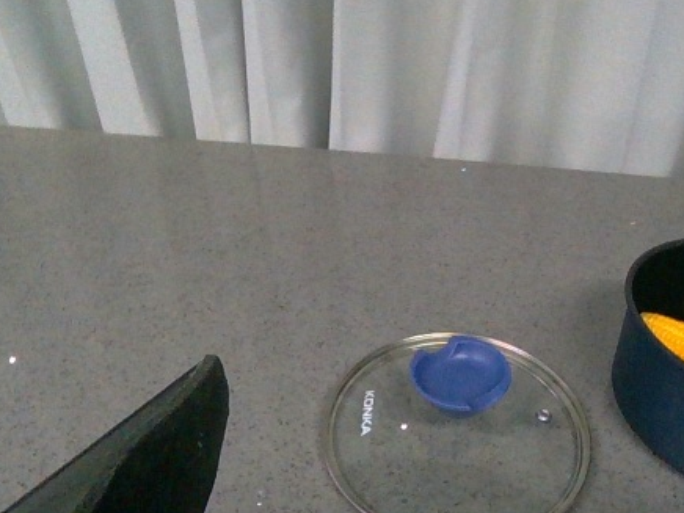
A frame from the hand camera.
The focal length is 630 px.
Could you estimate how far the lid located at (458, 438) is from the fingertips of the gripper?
31.1cm from the fingertips.
